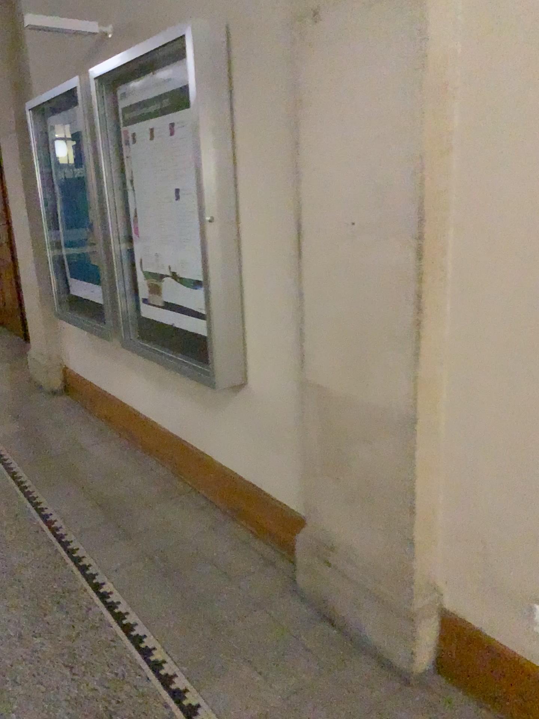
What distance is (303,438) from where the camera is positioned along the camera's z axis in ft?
7.46

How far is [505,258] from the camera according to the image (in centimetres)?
155

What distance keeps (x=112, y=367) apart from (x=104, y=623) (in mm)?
2155

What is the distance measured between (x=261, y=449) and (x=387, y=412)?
39.5 inches

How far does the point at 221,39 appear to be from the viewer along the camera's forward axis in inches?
91.2

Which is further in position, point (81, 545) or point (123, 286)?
point (123, 286)

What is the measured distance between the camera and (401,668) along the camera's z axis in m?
1.98

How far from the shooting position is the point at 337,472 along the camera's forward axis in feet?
6.90

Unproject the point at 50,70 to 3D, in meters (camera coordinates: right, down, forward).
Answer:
(-1.50, -1.94, 4.11)

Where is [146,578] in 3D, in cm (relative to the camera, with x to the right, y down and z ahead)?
(-51, 95, 249)

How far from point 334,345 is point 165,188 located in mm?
1373

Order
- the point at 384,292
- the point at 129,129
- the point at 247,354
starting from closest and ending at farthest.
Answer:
the point at 384,292 < the point at 247,354 < the point at 129,129

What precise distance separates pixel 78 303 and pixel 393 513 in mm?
3083

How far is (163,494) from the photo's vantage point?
10.6ft

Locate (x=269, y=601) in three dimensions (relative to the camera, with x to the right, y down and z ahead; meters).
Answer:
(0.00, 0.98, 2.33)

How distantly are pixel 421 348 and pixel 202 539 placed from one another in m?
1.58

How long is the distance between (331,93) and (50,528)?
2.34m

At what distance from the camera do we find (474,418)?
1.72 metres

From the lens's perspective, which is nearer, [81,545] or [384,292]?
[384,292]

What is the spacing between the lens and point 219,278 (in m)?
2.51

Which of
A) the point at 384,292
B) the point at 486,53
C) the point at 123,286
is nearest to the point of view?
the point at 486,53

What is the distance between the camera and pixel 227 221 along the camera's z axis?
2490mm

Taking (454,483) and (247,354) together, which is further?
(247,354)
